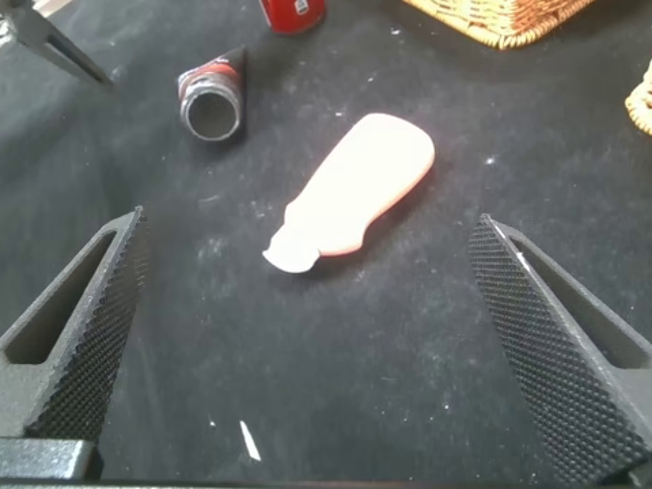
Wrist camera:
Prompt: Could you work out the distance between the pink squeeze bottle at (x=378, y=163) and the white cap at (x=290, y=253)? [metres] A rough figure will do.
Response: 0.08 metres

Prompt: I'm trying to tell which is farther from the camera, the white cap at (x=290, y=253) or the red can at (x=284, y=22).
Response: the red can

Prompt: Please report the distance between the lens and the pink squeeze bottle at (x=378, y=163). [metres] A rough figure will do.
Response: 0.26 metres

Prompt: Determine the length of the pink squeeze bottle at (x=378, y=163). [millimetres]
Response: 119 millimetres

